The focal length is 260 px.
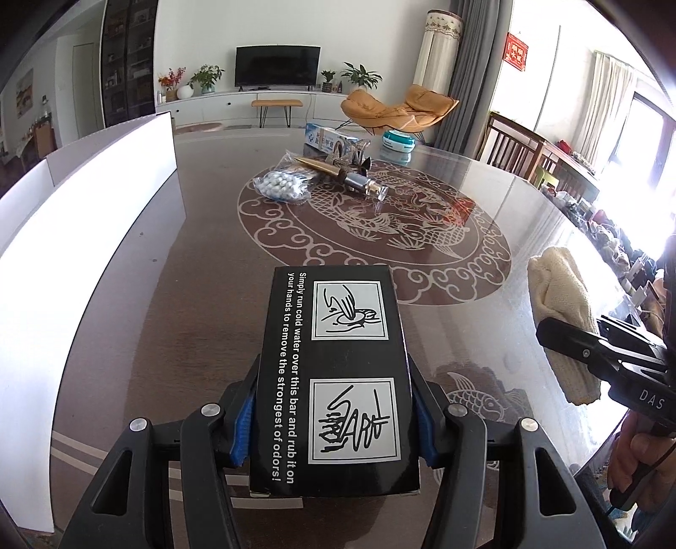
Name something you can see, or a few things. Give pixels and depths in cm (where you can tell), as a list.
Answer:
- teal round tin (399, 142): 47.4 cm
- capped tube (359, 182): 30.3 cm
- black box (334, 338): 9.9 cm
- glove (558, 292)
- toothpaste box (334, 142): 36.5 cm
- white container (93, 203)

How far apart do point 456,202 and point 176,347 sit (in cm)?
40.5

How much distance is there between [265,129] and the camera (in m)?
0.506

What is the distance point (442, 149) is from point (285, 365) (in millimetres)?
2989

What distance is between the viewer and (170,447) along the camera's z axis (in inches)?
2.38

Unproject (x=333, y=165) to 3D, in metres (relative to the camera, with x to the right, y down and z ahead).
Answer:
(0.004, -0.185, 0.345)

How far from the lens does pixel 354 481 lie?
67mm

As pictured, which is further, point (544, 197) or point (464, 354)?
point (544, 197)

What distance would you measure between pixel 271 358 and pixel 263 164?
0.349 metres

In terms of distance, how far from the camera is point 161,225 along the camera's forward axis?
0.233 m

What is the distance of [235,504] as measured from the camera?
95 millimetres

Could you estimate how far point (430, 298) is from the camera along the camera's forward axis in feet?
0.690

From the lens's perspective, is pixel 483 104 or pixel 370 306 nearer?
pixel 370 306

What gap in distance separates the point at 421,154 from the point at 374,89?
2.589 m

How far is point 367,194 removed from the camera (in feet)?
1.040

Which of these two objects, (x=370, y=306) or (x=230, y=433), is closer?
(x=230, y=433)

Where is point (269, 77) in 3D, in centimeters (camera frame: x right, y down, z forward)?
(-66.3, -231.1, 201.5)

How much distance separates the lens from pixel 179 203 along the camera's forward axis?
264 mm
